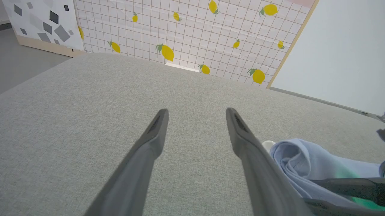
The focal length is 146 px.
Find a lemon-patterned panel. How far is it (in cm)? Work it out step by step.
Pixel: (180, 30)
Edges: (83, 43), (294, 43)
Size in the image = 294 - 83 = 211 px
True size ≈ 126.8 cm
Distance from the camera = focal length · true size / size in the image = 146 · 126.8 / 211 = 87.7 cm
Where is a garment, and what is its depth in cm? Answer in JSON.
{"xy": [304, 159], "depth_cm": 19.7}
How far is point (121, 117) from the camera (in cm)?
23.4
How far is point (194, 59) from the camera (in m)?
0.896
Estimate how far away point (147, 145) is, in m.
0.076
